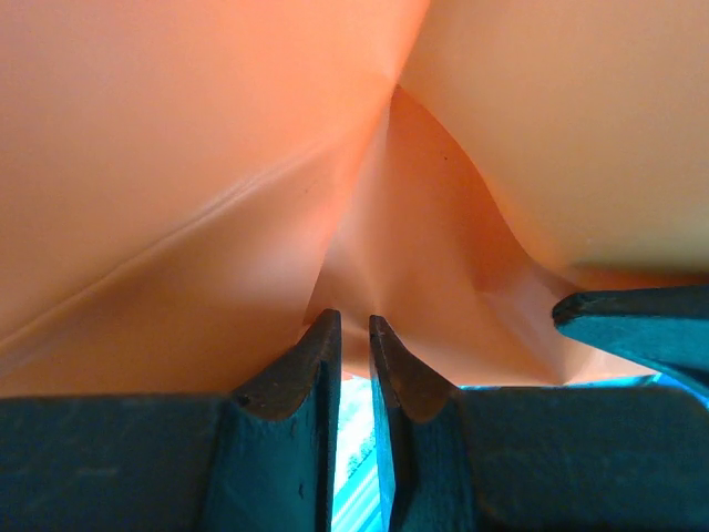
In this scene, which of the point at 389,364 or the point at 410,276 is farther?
the point at 410,276

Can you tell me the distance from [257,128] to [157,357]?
0.193ft

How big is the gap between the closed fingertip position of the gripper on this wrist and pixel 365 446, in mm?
127

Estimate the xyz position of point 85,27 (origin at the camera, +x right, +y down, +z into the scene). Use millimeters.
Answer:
(-43, -39, 69)

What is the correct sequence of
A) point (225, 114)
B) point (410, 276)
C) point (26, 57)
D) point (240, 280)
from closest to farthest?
point (26, 57)
point (225, 114)
point (240, 280)
point (410, 276)

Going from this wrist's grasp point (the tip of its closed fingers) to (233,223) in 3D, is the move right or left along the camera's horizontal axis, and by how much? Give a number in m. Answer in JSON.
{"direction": "left", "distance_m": 0.030}

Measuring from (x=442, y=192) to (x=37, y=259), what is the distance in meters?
0.100

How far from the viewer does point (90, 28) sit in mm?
70

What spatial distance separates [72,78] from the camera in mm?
71

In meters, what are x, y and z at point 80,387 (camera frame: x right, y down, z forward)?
(-0.058, 0.026, 0.092)

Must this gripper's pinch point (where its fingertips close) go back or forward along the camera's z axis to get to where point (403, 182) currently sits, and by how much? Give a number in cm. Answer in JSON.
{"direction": "back", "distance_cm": 2.0}

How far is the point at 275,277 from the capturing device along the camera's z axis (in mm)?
123

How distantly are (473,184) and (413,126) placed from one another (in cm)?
2.4

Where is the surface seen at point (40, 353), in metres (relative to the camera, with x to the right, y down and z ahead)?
(-0.062, 0.017, 0.086)

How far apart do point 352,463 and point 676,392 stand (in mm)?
238

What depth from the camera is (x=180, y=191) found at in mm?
93

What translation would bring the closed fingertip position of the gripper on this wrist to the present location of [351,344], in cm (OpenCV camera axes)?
(-0.1, 0.9, 0.5)

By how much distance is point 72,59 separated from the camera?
0.230ft

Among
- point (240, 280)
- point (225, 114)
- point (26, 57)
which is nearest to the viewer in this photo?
point (26, 57)

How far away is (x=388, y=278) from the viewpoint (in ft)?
0.466

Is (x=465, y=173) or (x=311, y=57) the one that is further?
(x=465, y=173)

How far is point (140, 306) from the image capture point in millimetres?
97

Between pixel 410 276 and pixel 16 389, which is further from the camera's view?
pixel 410 276

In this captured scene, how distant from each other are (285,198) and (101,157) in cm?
4.4

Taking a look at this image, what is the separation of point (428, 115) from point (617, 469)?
0.353ft

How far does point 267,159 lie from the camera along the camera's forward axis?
0.103m

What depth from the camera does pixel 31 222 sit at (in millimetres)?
76
